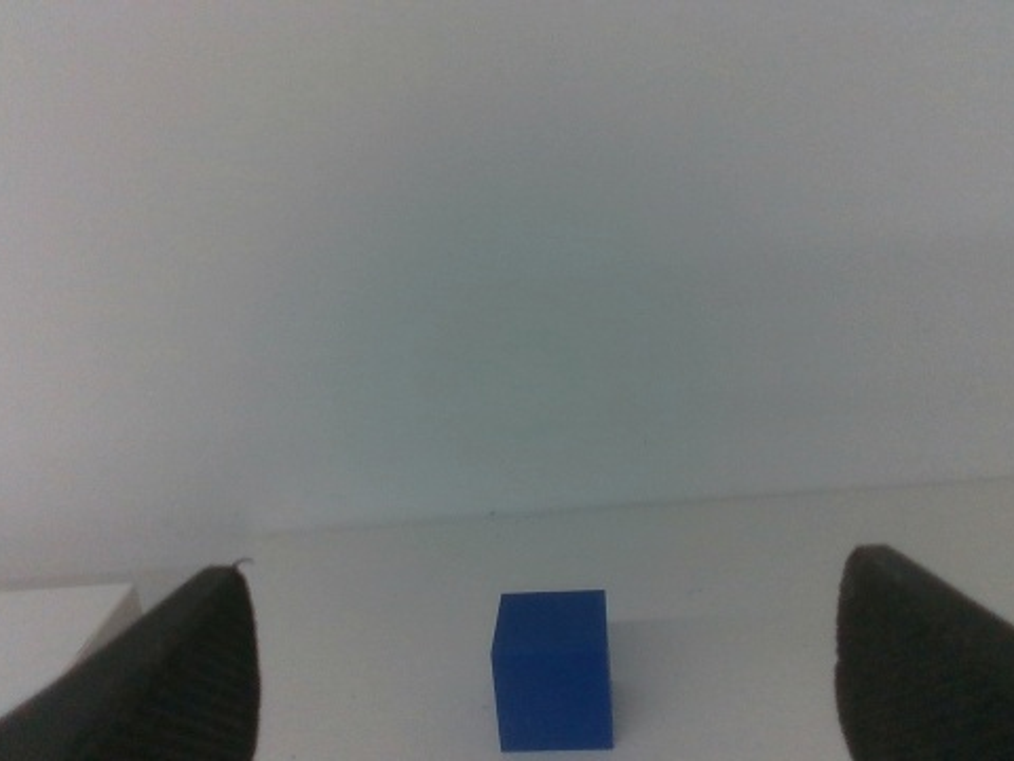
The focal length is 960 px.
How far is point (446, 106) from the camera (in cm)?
57.8
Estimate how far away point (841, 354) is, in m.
0.627
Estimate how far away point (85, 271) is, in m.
0.609
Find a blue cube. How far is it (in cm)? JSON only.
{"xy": [552, 669], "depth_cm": 41.3}
